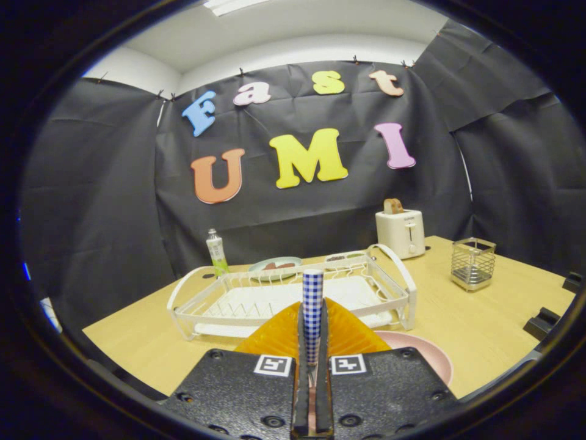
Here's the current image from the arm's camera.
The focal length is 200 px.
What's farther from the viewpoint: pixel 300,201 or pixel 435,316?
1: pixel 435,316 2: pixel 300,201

2

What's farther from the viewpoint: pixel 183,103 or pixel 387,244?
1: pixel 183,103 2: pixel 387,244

1

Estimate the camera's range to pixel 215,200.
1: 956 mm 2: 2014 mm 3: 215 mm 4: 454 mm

1

